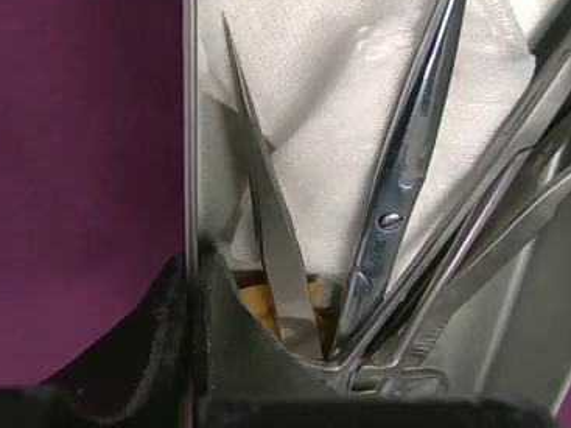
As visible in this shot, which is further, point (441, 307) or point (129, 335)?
point (441, 307)

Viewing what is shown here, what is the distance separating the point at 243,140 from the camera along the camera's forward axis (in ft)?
0.439

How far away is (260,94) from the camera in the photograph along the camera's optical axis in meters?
0.130

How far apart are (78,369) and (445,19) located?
10.2cm

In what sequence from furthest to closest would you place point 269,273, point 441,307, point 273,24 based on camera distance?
point 441,307
point 269,273
point 273,24

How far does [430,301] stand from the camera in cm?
16.7

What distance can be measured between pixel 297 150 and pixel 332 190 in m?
0.014

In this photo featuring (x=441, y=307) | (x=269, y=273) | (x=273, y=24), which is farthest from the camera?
(x=441, y=307)

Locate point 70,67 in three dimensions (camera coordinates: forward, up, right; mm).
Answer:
(130, 33, -48)

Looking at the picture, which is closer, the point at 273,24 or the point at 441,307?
the point at 273,24

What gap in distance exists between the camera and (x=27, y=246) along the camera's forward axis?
150 millimetres

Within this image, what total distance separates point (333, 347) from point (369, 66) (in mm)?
76

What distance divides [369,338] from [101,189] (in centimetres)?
7.9

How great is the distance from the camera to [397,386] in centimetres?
18.2

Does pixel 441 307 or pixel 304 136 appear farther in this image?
pixel 441 307

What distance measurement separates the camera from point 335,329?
0.166m

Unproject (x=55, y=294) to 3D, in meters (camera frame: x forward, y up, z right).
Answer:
(0.161, -0.022, -0.062)

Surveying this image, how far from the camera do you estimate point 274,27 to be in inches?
4.90

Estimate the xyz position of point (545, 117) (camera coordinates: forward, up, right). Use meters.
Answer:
(0.166, 0.026, 0.069)

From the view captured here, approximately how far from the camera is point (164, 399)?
0.068 m

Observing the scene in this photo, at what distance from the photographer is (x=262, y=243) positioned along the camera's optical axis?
0.473 ft

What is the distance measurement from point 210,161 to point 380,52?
4.5cm

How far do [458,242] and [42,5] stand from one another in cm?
11.7
